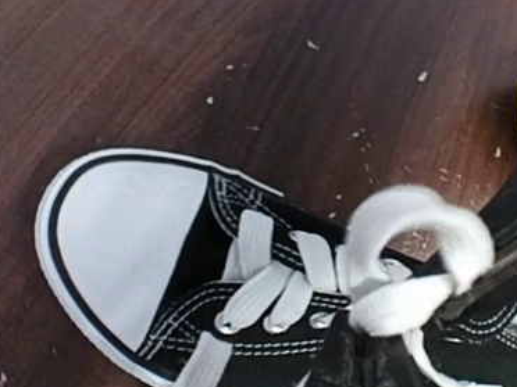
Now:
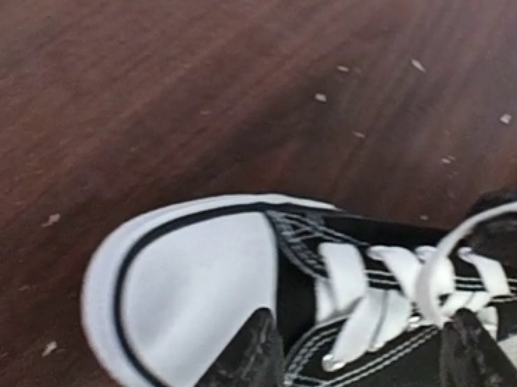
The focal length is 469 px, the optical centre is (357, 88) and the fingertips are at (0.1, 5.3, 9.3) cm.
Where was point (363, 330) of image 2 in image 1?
[259, 301]
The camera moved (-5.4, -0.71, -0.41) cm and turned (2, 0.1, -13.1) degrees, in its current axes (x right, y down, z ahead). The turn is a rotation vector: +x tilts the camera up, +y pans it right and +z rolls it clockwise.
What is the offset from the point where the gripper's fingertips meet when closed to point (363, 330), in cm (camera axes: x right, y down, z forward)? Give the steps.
Match in image 1: (259, 301)
Lens distortion: too large to triangulate
Depth by eye ≈ 13.8 cm
Right of the camera ≈ 0.2 cm
Down from the camera ≈ 7.8 cm
Offset = (right, down, depth) − fingertips = (0.2, 7.8, 13.8) − (0.1, 5.3, 9.3) = (0.1, 2.5, 4.5) cm
Between the fingers? no
